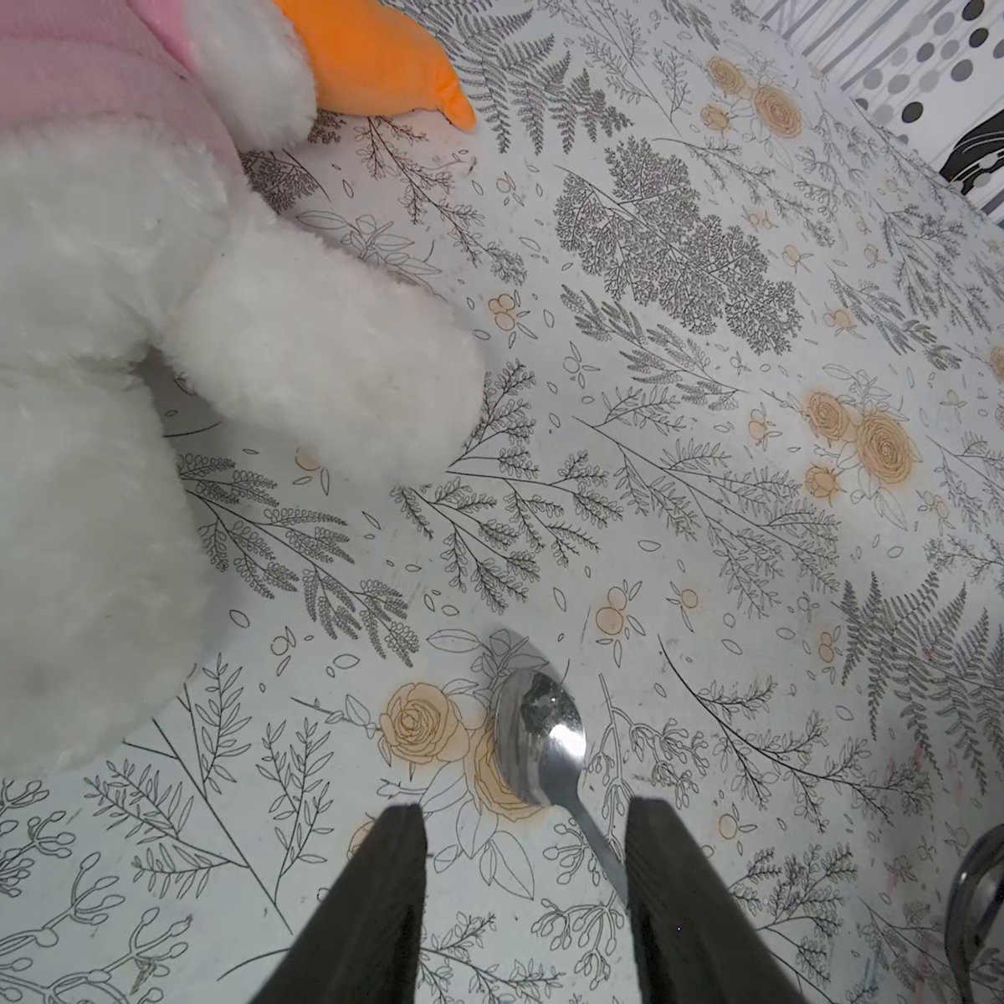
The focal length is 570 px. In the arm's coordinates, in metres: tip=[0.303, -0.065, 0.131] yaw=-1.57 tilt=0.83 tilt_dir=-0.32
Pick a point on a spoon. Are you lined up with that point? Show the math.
Spoon: pixel (539, 734)
Going straight down, the gripper lands at: (410, 757)
Gap right in the image ≈ 0.042 m
Gap up in the image ≈ 0.007 m
Image right, in the arm's axes = (cos(yaw), sin(yaw)) = (cos(-1.57), sin(-1.57)) = (0.001, -1.000)
Image up, in the arm's axes = (-sin(yaw), cos(yaw)) = (1.000, 0.001)
Move = gap right · image right + gap up · image up = 0.042 · (0.001, -1.000) + 0.007 · (1.000, 0.001) = (0.007, -0.042) m
New position = tip + move = (0.303, -0.065) + (0.007, -0.042) = (0.310, -0.107) m
Distance to move = √(0.007² + (-0.042)²) = 0.043 m
Lined up (within 0.02 m)? 0.043 ≥ 0.02, so no
